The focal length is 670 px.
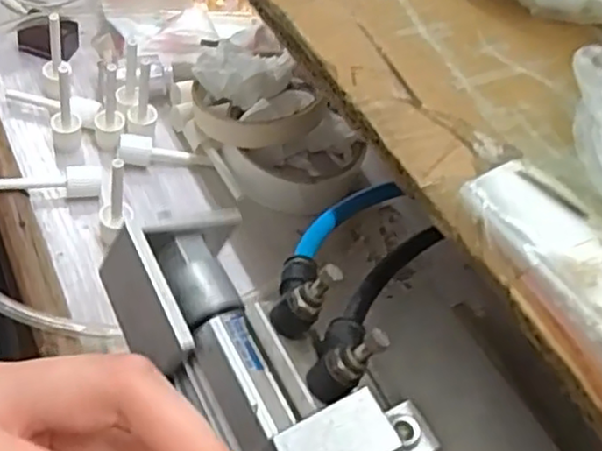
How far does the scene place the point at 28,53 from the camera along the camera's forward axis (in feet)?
1.462

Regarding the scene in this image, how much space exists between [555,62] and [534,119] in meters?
0.043

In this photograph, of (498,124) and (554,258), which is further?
(498,124)

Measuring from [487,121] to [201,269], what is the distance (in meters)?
0.129

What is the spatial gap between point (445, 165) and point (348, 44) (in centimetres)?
7.2

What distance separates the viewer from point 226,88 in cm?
40.0

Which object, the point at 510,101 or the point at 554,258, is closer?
the point at 554,258

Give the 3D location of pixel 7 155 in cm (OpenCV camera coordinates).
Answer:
(-18.1, -4.2, 38.4)

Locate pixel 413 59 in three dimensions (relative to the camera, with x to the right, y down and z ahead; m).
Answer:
(0.046, -0.073, 0.298)

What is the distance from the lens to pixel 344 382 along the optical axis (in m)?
0.238

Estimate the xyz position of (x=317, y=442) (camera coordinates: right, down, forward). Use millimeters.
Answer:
(3, 69, 228)

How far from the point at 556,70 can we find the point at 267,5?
12.8cm

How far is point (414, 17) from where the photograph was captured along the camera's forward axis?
1.044 feet

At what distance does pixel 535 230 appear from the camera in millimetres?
235

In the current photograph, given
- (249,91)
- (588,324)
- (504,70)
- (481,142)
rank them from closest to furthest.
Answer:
(588,324) → (481,142) → (504,70) → (249,91)

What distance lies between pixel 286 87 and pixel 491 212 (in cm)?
22.0

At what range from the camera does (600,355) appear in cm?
21.3

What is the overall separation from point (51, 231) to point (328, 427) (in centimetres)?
21.2

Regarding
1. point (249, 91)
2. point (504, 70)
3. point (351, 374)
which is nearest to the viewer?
point (351, 374)

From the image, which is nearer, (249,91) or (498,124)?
(498,124)

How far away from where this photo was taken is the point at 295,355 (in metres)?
0.255

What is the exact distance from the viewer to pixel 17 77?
0.430 meters

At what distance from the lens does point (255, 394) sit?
23.8 cm
